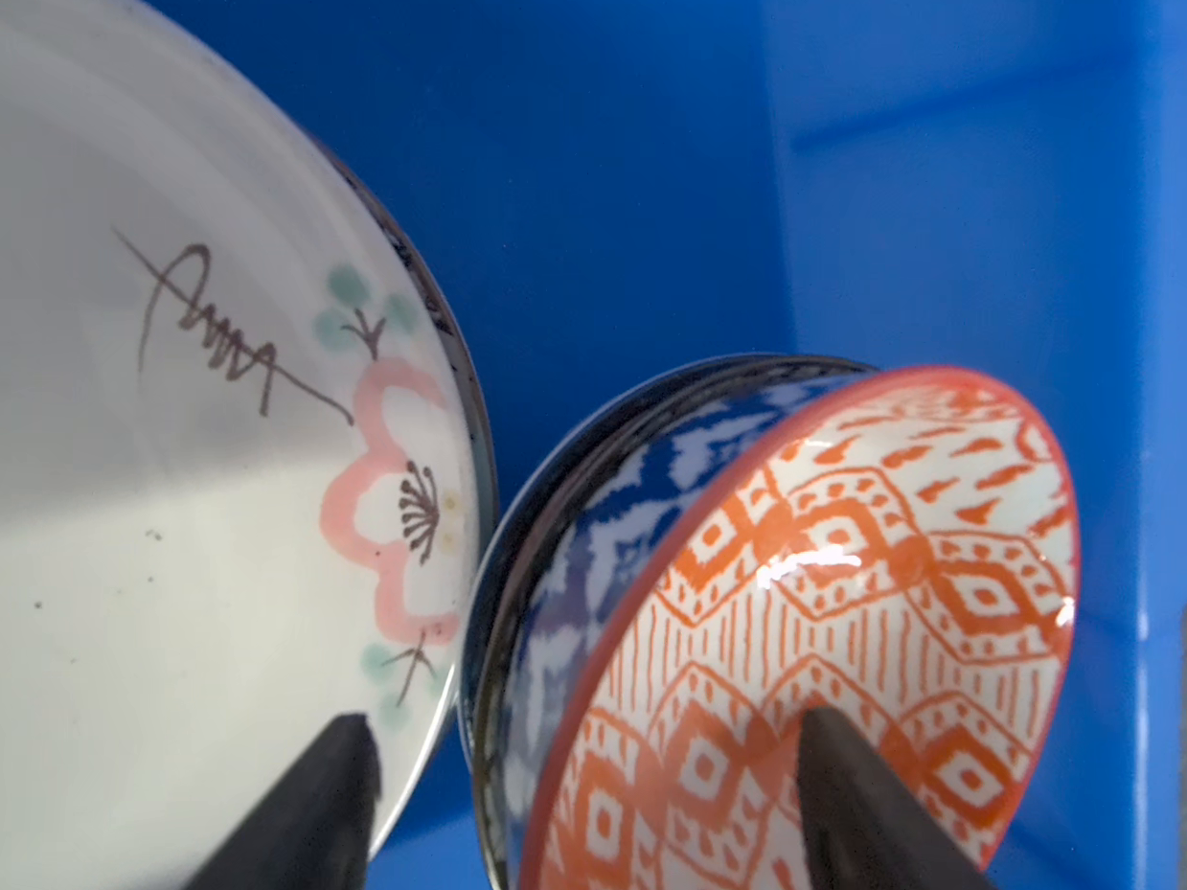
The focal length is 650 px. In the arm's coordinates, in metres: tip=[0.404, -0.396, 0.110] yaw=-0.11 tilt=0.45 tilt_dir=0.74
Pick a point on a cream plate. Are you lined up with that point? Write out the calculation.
Cream plate: pixel (61, 488)
Spot straight below the gripper: (487, 580)
Error right in the picture ≈ -0.080 m
Error up in the picture ≈ 0.030 m
Picture right, in the arm's axes = (cos(yaw), sin(yaw)) = (cos(-0.11), sin(-0.11)) = (0.994, -0.110)
Picture up, in the arm's axes = (-sin(yaw), cos(yaw)) = (0.110, 0.994)
Move = error right · picture right + error up · picture up = -0.080 · (0.994, -0.110) + 0.030 · (0.110, 0.994) = (-0.076, 0.039) m
New position = tip + move = (0.404, -0.396) + (-0.076, 0.039) = (0.328, -0.357) m
Distance to move = √((-0.076)² + 0.039²) = 0.085 m
Lined up (within 0.02 m)? 0.085 ≥ 0.02, so no
